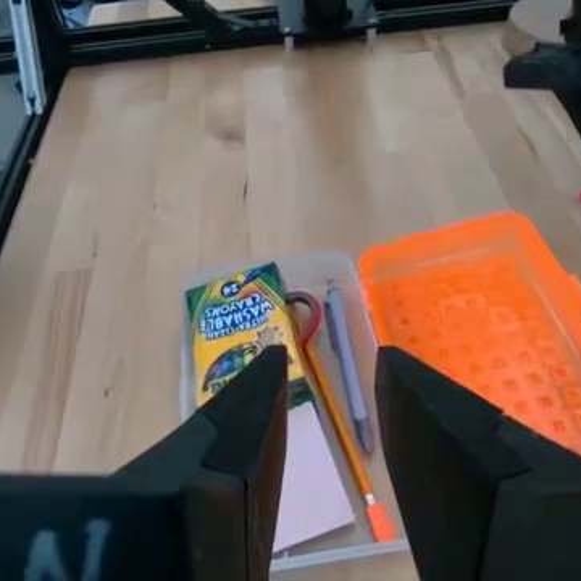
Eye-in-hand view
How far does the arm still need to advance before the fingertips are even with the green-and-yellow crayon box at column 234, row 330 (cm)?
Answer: 22.7cm forward.
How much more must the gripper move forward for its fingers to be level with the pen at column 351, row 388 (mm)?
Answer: Looks like 217mm.
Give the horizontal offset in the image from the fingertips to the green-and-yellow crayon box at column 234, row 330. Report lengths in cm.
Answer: 4.3cm to the left to line up with the green-and-yellow crayon box at column 234, row 330.
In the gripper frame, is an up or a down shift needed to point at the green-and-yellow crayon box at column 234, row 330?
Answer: For pointing at the green-and-yellow crayon box at column 234, row 330, the required vertical shift in the tool frame is down.
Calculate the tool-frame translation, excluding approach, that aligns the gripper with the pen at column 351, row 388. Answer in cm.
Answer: The sideways and vertical offset from the gripper's axis to the pen at column 351, row 388 is 3.7cm to the right and 13.5cm down.
